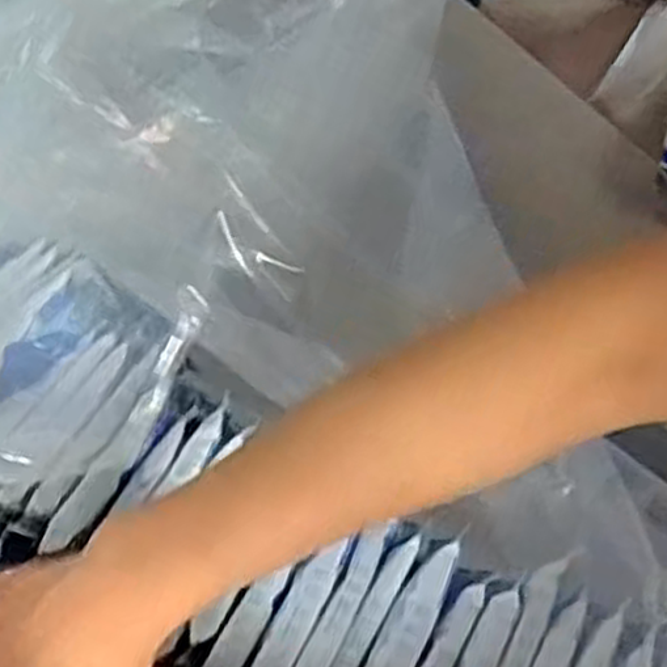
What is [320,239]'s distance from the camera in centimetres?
56.8

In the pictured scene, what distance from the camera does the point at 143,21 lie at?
1098 mm

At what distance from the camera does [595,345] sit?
0.34m

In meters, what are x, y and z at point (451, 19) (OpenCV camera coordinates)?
(0.135, -0.359, 1.104)

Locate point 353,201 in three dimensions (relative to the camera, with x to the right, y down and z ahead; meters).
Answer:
(0.012, -0.076, 0.561)

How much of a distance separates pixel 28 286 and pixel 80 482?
0.14 m

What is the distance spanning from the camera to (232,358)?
595 mm

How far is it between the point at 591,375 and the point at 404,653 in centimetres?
24.1

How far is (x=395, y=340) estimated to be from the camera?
23.09 inches

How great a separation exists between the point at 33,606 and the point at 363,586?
18.8 cm

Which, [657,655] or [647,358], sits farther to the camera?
[657,655]

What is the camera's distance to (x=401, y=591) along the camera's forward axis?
53.5 cm

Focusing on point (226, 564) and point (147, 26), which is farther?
point (147, 26)

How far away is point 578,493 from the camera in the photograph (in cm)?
54.7

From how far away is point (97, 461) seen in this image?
60.5cm

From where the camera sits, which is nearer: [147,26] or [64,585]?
[64,585]

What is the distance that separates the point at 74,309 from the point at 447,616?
30.9 centimetres

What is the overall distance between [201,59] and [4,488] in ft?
2.01

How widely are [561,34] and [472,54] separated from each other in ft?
1.45

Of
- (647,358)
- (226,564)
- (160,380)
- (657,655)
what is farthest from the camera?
(160,380)

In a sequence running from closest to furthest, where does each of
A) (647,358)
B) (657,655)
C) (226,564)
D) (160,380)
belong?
(647,358)
(226,564)
(657,655)
(160,380)

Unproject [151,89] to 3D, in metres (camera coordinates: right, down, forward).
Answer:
(-0.189, -0.257, 1.054)

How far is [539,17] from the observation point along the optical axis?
1.51 meters
